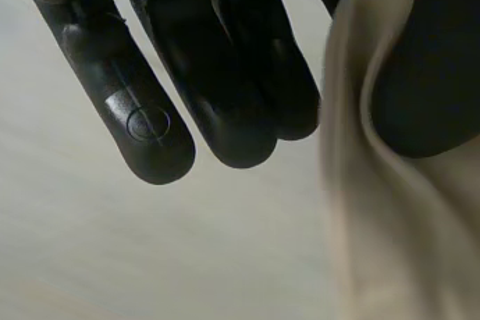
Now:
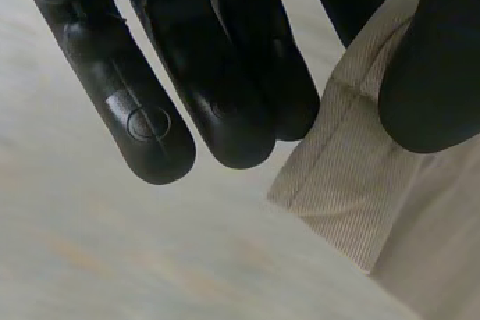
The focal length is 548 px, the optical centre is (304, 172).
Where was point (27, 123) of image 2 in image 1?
[82, 250]
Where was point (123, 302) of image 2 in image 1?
out of view
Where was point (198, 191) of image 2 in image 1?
out of view
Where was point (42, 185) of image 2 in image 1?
out of view
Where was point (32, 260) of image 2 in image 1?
out of view
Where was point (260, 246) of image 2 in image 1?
out of view
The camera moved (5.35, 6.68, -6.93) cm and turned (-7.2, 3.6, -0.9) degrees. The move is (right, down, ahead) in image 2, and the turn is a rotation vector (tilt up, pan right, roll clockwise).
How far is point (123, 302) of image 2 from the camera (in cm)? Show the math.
In image 1: out of view, so can't triangulate
Depth ≈ 62.7 cm
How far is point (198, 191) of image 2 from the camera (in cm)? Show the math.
In image 1: out of view, so can't triangulate
Depth ≈ 63.4 cm
